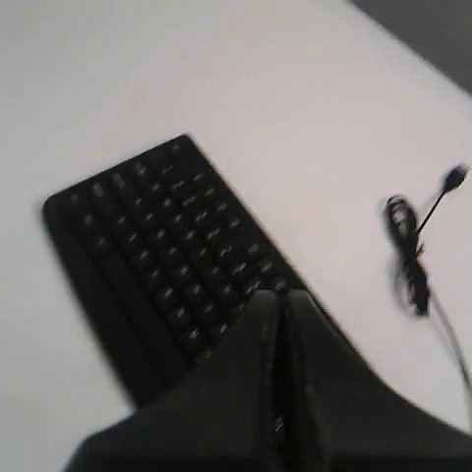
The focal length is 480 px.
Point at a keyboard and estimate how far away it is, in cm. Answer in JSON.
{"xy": [164, 255], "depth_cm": 38.3}
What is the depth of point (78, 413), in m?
0.333
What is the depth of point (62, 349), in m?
0.354
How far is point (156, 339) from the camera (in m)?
0.347
